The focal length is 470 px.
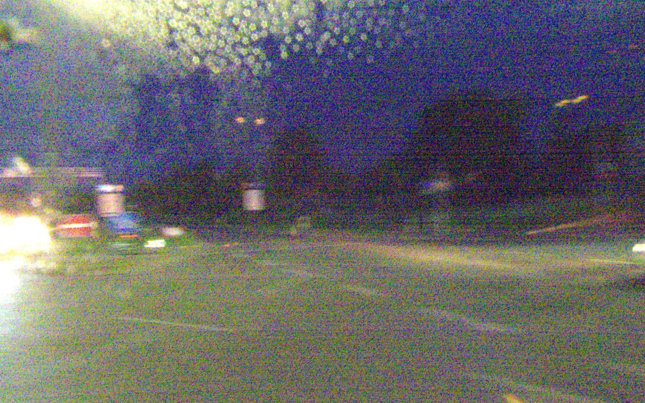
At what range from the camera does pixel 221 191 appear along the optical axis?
74.6m

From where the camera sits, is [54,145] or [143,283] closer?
[143,283]

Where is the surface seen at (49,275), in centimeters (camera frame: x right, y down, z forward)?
(-686, 182, 1251)

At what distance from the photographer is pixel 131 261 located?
1478cm

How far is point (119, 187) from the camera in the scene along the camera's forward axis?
44481mm

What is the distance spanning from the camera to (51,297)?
925cm

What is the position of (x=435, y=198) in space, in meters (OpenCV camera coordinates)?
(10.94, -0.24, 45.00)

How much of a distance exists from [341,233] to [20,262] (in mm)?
16659

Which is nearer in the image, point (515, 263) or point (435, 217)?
point (515, 263)

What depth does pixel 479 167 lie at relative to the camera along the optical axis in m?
38.5

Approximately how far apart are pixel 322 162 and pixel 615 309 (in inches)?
1678

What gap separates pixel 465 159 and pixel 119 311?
33680 millimetres

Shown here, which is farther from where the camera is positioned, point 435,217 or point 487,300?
point 435,217

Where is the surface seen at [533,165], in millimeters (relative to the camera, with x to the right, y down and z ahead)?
(18215, -2993, 39477)

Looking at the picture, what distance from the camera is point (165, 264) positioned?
14351 millimetres

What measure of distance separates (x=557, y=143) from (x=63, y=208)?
3928cm

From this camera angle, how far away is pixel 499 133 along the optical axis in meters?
36.8

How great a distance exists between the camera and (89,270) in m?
12.7

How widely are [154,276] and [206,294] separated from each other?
130 inches

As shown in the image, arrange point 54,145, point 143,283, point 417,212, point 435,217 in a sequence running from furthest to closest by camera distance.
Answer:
point 417,212 → point 435,217 → point 54,145 → point 143,283

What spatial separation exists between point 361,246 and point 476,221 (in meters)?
11.5

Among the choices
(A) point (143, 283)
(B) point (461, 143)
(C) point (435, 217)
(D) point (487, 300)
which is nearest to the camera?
(D) point (487, 300)

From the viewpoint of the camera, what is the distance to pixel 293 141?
47.3 metres
